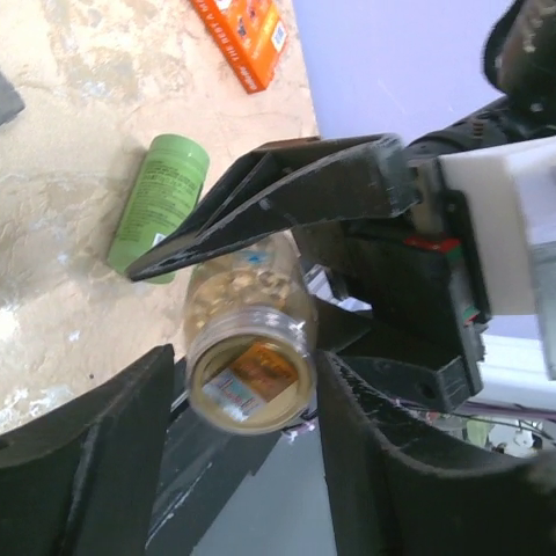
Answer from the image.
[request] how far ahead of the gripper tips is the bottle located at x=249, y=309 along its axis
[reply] About 0.007 metres
